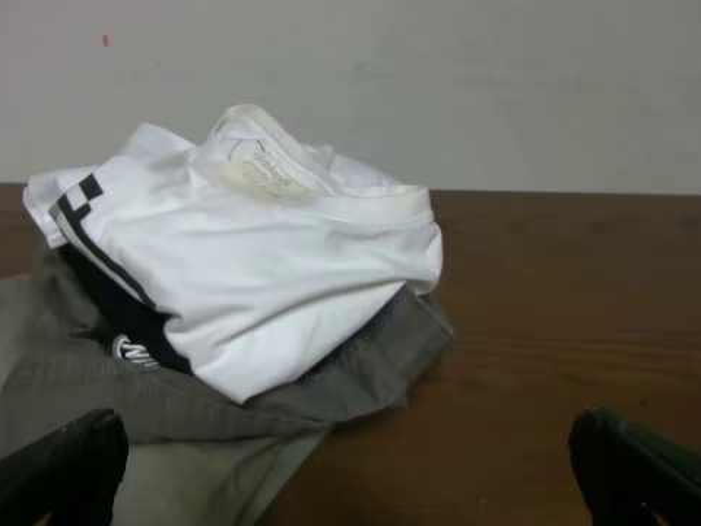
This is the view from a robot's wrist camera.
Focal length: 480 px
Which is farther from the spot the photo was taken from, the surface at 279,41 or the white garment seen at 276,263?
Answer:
The surface at 279,41
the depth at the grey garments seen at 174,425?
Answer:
9.3 in
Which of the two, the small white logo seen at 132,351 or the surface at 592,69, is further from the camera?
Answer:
The surface at 592,69
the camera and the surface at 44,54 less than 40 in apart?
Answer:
Yes
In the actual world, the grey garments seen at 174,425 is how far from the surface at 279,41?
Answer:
17.2 in
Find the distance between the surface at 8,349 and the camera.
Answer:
11.0 in
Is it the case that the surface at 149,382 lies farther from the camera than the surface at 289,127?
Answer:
No
